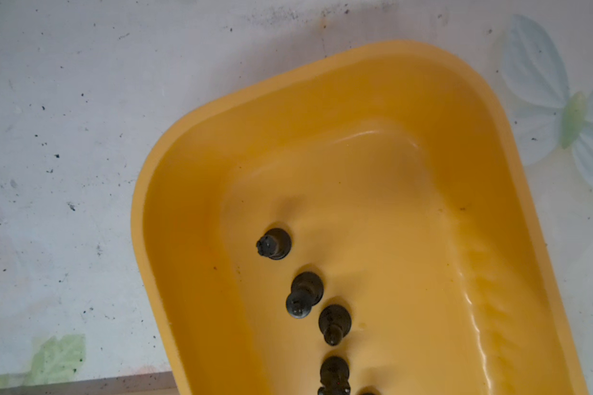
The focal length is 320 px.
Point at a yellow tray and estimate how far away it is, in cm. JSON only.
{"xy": [500, 261], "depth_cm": 15.9}
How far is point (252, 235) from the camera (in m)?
0.196
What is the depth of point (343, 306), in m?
0.195
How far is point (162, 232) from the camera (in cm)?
14.5
